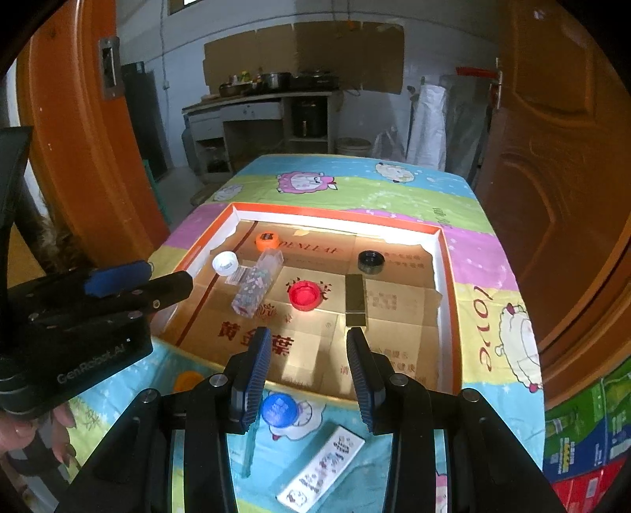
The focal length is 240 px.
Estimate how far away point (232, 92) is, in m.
1.41
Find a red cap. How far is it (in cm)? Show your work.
Pixel: (305, 294)
Endpoints: (289, 298), (321, 293)
Span in the image = sqrt((321 - 289)^2 + (298 - 293)^2) = 32 px
Physical span ≈ 3.3 cm
Distance from the camera = focal length * physical span / span in the image = 240 * 3.3 / 32 = 24.8 cm
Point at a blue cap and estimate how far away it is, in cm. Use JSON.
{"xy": [279, 410], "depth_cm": 16.4}
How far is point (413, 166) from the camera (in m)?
0.52
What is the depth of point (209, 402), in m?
0.07
